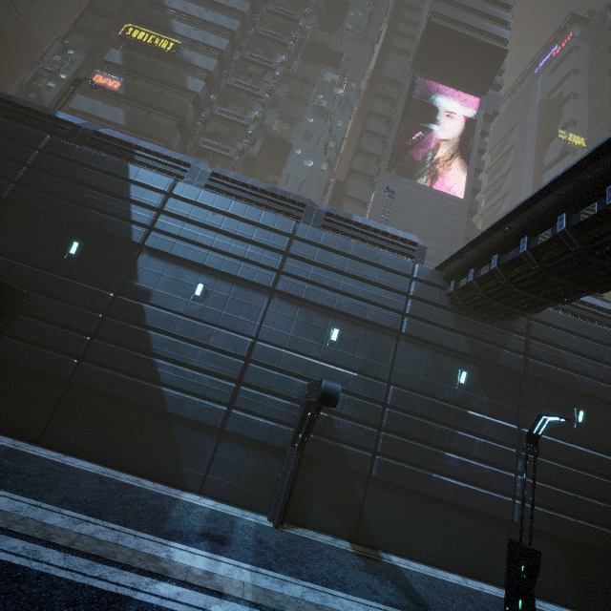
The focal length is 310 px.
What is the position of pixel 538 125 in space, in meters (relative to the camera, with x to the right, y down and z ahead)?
(42.84, -33.02, 56.06)

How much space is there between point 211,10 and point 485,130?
33.6 meters

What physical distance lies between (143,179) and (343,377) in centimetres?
1266

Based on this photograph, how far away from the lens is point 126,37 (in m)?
28.2

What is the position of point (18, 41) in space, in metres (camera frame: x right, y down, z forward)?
(-33.16, -30.51, 35.31)

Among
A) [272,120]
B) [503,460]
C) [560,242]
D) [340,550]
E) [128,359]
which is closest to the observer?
[560,242]

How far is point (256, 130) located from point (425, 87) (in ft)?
152

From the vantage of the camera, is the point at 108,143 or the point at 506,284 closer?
the point at 506,284

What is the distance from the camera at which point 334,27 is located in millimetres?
41375

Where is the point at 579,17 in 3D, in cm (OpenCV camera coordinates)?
(5059, -5306, 5631)

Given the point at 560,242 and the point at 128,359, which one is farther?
the point at 128,359

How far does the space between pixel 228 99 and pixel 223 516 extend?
3619 cm

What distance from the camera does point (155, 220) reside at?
1376 cm

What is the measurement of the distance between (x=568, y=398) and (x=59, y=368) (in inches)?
848

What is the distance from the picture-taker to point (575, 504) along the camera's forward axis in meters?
12.5

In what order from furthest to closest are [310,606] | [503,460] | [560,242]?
[503,460]
[560,242]
[310,606]

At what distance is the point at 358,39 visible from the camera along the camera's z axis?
121 feet

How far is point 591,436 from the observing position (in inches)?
538

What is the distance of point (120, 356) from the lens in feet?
38.8

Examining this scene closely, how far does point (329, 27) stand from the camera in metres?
41.2

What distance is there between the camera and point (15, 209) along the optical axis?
13.1 m

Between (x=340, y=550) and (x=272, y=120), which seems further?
(x=272, y=120)

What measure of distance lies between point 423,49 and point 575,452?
40.1 metres
